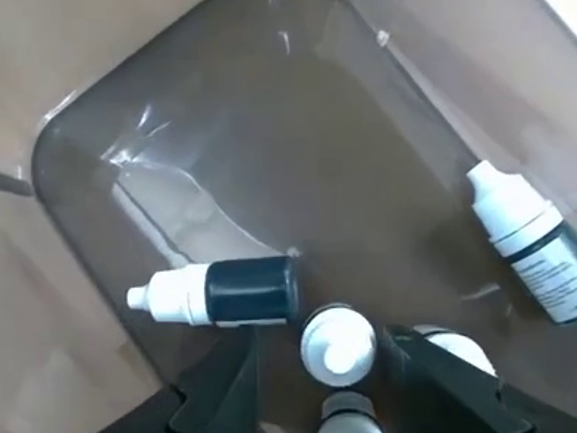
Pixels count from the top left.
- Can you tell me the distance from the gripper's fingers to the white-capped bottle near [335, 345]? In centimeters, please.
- It's 0.5 cm.
